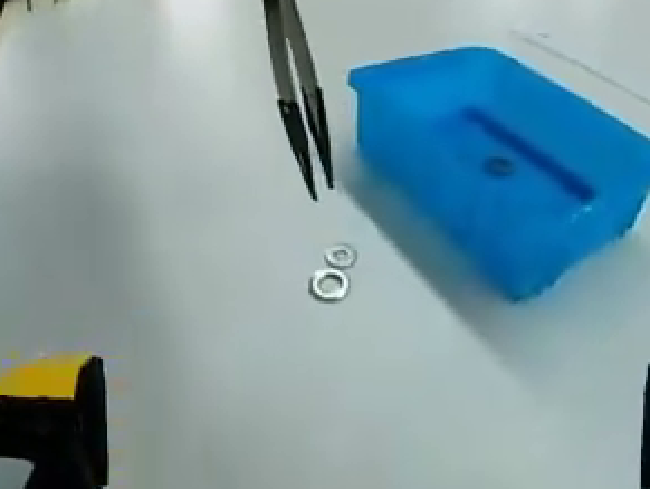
[request] Range to point x=99, y=215? Tell me briefly.
[reply] From the lens, point x=99, y=215 is about 25.6 centimetres away.
[request] Is the separation between point x=50, y=255 and the camera under 10 centimetres?
[reply] No
[request] Would point x=409, y=25 be more than 90 centimetres from the camera in this shot?
[reply] No
[request] What's the distance to point x=427, y=199 from the camera position? Tell me briefly.
[reply] The camera is separated from point x=427, y=199 by 25.1 centimetres.
[request] Given point x=331, y=374 and point x=572, y=130, return the one closer to the camera. Tell me briefly.
[reply] For point x=331, y=374 versus point x=572, y=130, closer to the camera is point x=331, y=374.
[request] Point x=293, y=231 — depth? Tell me briefly.
[reply] Looking through the camera, point x=293, y=231 is about 25.0 centimetres away.
